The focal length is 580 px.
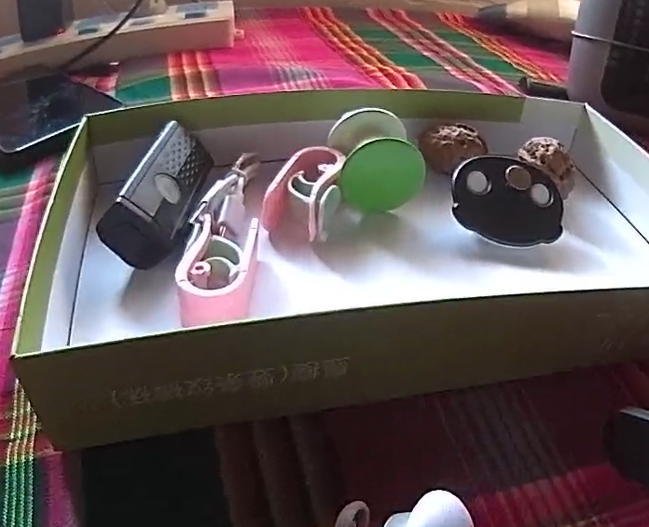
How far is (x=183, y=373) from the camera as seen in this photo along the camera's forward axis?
0.428 feet

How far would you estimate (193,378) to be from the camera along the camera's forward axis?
0.132 m

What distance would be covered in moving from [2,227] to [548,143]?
0.784 feet

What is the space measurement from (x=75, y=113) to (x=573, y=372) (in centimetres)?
28.5

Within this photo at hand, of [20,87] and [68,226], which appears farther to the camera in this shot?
[20,87]

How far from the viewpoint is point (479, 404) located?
15.7cm

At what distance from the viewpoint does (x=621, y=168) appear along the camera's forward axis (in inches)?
9.83

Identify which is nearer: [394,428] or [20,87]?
[394,428]

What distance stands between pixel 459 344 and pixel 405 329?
1.8 cm

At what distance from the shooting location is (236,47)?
42.6 centimetres

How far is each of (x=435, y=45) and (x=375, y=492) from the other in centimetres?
42.5

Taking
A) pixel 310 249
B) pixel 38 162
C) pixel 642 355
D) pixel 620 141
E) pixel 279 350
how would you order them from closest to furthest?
pixel 279 350, pixel 642 355, pixel 310 249, pixel 620 141, pixel 38 162

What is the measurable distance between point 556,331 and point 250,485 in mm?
92

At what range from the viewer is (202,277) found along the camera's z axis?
0.562 ft

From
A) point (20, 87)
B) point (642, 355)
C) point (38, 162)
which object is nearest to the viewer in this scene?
point (642, 355)

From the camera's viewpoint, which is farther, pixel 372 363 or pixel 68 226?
pixel 68 226

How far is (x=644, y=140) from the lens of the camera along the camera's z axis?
34.6cm

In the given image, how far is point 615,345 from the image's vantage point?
161 millimetres

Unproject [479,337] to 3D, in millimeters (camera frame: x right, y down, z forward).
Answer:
(40, 19, 144)

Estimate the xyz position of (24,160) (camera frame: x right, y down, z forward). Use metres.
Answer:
(-0.156, -0.063, 0.271)

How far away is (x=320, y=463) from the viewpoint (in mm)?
140

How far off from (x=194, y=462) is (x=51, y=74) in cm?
33.3

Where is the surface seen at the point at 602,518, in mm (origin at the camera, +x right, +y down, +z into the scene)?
(73, 65, 127)
